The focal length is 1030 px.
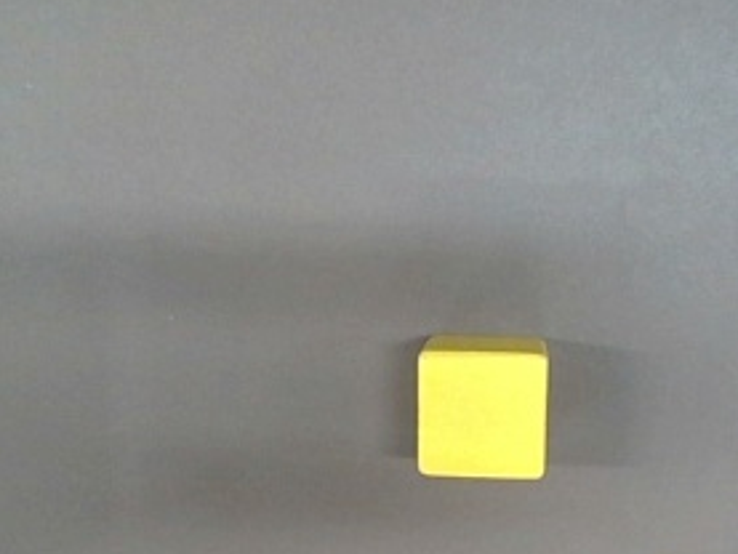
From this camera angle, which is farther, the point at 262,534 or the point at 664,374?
the point at 262,534

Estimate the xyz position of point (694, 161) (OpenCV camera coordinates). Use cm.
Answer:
(13.3, -4.7, 41.9)

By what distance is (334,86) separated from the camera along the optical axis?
43.9cm

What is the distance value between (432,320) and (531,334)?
0.138 ft

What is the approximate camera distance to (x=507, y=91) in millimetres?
428

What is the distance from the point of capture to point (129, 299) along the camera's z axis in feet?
1.50

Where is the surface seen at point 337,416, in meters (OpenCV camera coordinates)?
(-0.013, 0.061, 0.449)

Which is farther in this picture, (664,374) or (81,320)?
(81,320)

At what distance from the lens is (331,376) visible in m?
0.45

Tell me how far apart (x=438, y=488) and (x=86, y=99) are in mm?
221

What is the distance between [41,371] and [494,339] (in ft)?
0.66

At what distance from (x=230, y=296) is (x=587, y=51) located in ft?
0.59

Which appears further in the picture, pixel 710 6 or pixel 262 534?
pixel 262 534

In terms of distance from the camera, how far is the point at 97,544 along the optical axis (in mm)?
469

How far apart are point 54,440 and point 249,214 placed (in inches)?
5.33

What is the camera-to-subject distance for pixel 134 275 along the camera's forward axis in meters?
0.46

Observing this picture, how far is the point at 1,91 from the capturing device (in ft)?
1.51

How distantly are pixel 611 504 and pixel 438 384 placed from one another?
105mm

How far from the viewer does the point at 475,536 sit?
0.44 metres

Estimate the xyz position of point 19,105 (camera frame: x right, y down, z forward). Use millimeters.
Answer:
(-145, -70, 459)

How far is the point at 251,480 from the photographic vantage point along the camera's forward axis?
457 millimetres
